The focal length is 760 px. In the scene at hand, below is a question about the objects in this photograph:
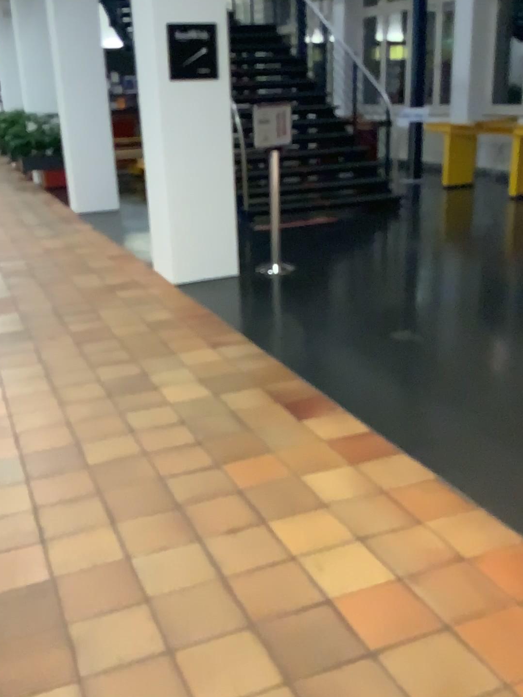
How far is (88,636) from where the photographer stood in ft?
7.23

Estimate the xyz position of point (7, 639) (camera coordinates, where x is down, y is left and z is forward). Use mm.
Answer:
(845, 735, 2193)

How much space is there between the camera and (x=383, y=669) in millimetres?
2039

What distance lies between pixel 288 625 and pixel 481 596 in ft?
1.94

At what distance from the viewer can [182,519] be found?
2.80 meters

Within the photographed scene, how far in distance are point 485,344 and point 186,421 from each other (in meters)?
1.90

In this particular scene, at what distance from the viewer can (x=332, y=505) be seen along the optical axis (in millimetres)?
2854

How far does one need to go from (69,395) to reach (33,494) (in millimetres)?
1022

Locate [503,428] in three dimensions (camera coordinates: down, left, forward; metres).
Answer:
(0.36, -1.08, 3.43)

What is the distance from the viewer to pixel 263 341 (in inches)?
187

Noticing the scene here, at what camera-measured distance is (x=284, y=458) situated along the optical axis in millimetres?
3243

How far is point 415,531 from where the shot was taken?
2.66 meters

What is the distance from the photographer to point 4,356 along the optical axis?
15.0ft

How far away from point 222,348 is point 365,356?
856 millimetres

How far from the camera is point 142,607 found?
2.32m

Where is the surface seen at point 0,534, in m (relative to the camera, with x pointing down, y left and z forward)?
(0.67, 0.95, 2.74)
